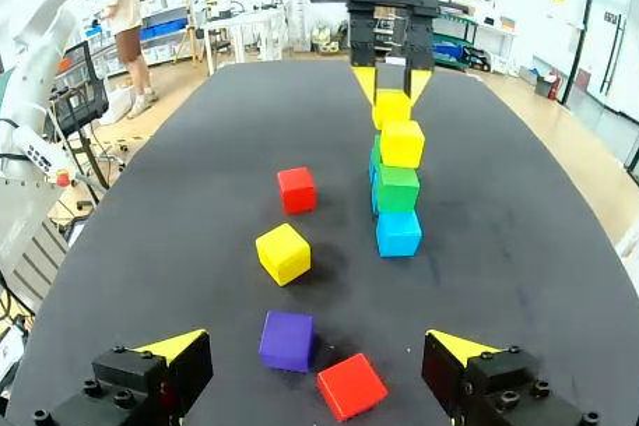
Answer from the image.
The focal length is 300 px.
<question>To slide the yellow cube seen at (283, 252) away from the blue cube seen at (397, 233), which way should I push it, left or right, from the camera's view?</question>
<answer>left</answer>
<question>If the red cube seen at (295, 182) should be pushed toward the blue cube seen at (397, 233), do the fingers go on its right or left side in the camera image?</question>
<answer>left</answer>
